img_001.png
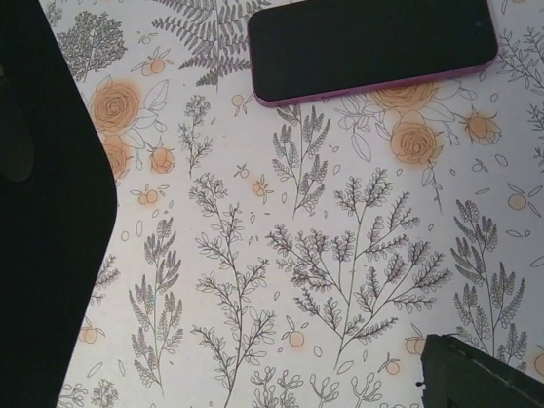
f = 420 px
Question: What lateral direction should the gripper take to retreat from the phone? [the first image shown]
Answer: left

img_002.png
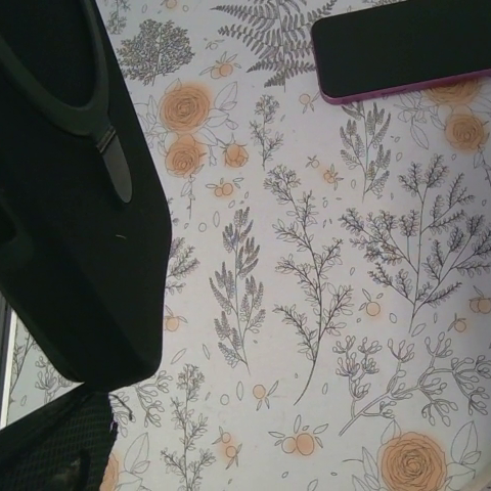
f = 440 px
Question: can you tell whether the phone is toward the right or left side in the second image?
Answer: right

